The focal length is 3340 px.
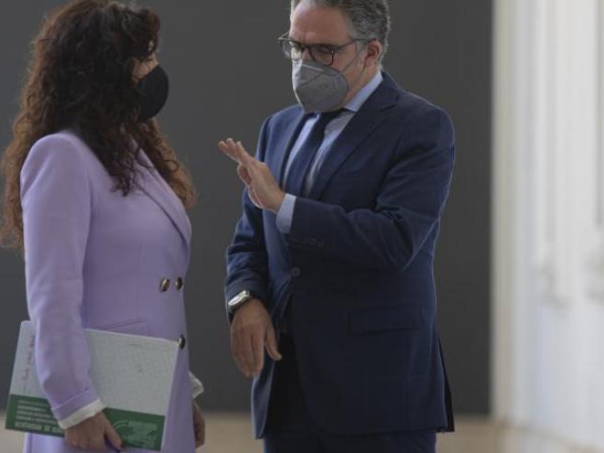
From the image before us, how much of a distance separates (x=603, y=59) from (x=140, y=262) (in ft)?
27.3

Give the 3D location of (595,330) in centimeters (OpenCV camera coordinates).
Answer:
(137, 49, 1557)

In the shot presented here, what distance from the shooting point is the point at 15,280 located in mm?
21805

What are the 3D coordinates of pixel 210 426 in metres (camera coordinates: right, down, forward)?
(-0.57, 1.25, 20.89)

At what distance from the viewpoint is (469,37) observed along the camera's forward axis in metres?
21.7

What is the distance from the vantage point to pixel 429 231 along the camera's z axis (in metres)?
7.51

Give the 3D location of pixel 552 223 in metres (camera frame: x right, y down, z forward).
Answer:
(1.40, -0.02, 18.71)

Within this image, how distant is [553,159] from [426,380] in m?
11.1

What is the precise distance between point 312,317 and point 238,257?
17.9 inches

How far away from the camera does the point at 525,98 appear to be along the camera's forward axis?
67.4 feet

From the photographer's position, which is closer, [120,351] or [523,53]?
[120,351]

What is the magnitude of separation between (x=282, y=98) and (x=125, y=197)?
48.0 feet

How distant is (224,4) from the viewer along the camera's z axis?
72.0 ft

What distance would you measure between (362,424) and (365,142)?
0.66 meters

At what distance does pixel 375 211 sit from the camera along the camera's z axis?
7.44 metres

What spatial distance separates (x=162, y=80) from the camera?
7443mm

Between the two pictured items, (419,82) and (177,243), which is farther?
(419,82)

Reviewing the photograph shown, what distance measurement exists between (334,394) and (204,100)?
572 inches

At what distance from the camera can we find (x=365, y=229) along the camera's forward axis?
723cm

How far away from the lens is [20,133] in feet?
24.1

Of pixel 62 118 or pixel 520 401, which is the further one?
pixel 520 401
